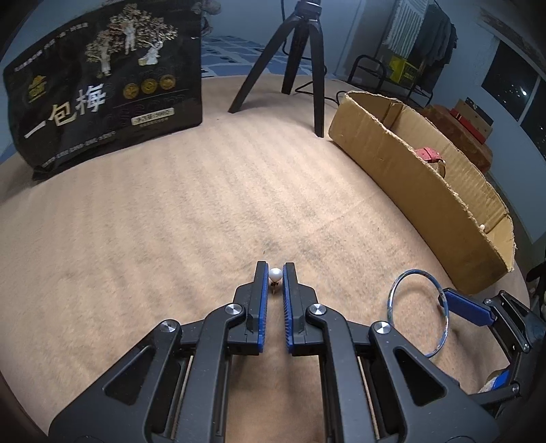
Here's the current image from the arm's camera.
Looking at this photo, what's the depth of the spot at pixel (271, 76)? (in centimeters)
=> 37.6 cm
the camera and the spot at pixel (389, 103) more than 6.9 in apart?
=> Yes
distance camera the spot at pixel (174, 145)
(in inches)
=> 7.3 in
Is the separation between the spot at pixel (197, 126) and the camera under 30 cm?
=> Yes
